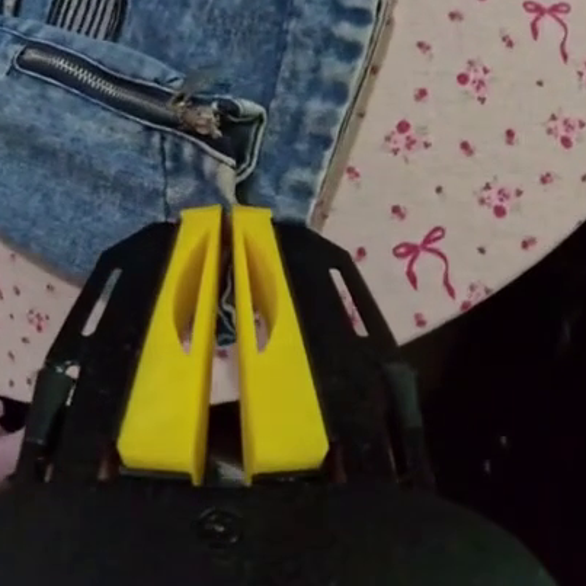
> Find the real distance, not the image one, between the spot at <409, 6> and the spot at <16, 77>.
Around 22.9 centimeters, point to point.
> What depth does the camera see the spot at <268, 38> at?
The spot at <268, 38> sits about 17.5 centimeters away.
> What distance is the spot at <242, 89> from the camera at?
18.2 centimeters.
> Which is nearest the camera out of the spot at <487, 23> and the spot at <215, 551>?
I'd say the spot at <215, 551>.
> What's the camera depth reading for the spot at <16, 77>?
Estimated at 18.2 centimeters.
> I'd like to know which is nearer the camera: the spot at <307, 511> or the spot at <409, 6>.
the spot at <307, 511>
